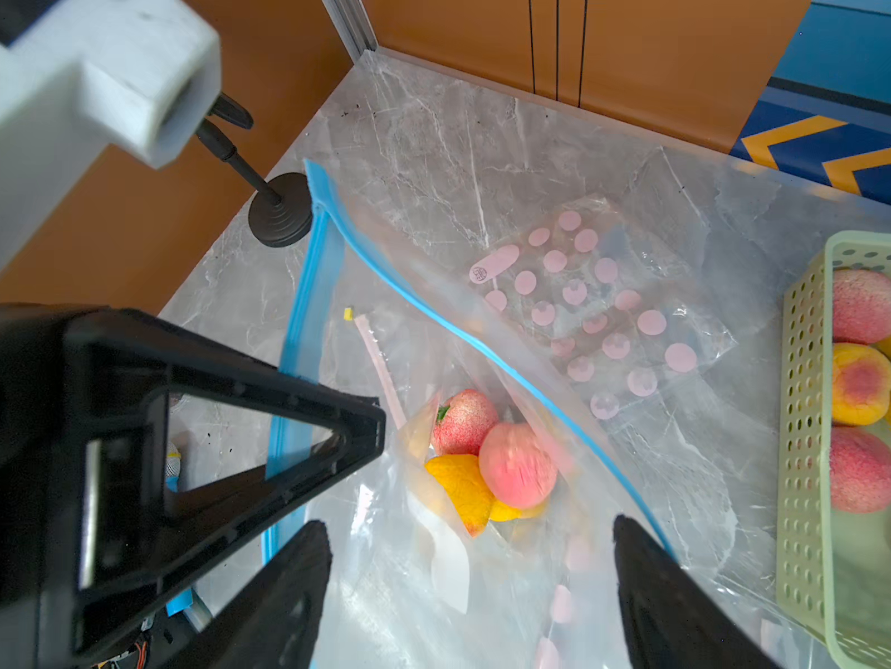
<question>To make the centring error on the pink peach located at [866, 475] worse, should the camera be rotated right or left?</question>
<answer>left</answer>
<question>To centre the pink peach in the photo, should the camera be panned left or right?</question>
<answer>right</answer>
